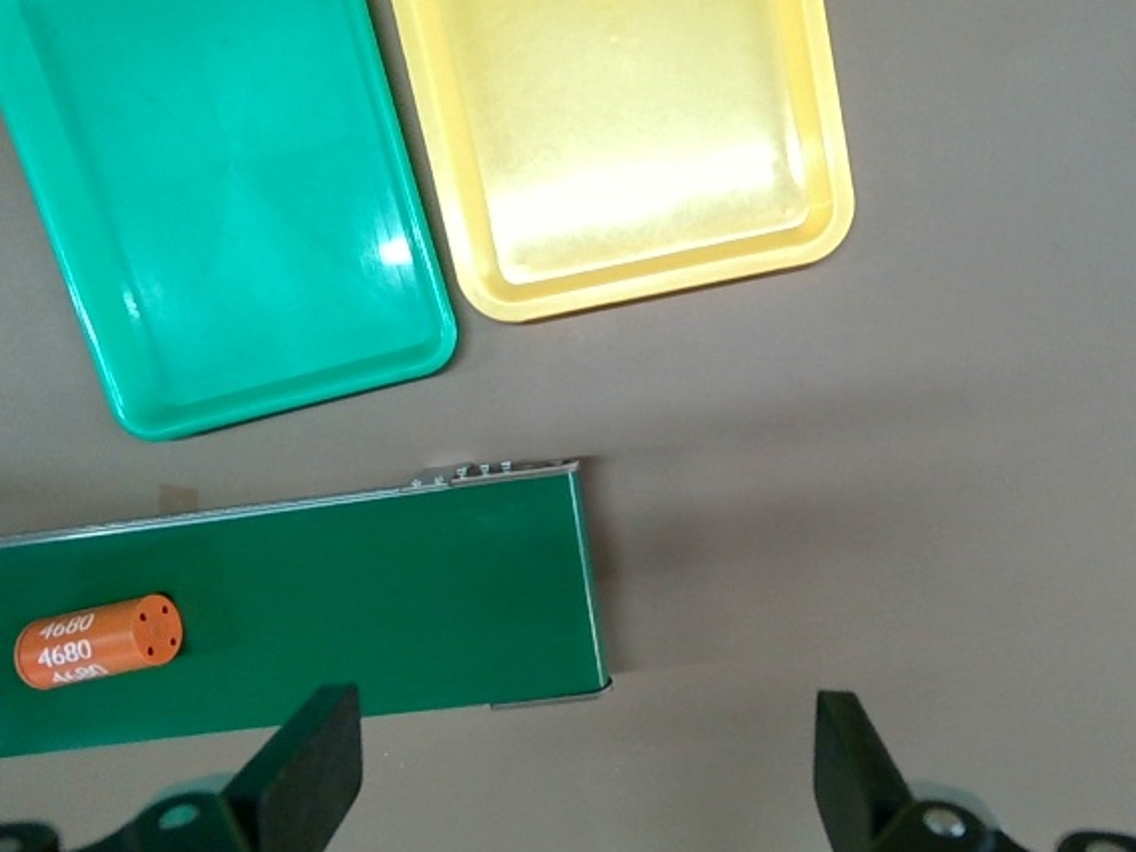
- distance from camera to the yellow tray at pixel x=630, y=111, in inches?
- Around 20.4 inches.
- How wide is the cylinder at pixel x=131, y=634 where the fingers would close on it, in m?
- 0.045 meters or so.
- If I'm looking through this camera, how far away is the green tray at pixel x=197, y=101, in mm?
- Maybe 525 millimeters.
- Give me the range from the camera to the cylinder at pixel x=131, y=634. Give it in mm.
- Looks like 483 millimeters.
